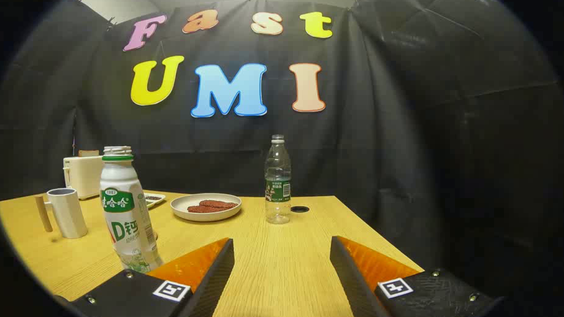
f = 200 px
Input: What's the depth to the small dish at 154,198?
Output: I'd estimate 0.527m.
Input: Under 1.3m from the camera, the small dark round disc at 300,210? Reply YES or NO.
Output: YES.
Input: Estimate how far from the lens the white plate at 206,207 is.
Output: About 0.487m.
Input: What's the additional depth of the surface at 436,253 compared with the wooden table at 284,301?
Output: 0.266m more distance.
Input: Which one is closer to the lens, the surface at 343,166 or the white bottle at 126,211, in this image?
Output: The white bottle at 126,211 is closest.
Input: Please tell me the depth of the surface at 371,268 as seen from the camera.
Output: Depth: 0.091m.
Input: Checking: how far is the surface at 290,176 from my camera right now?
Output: I'd estimate 0.445m.
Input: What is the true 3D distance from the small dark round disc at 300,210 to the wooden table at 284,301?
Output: Straight line: 0.387m.
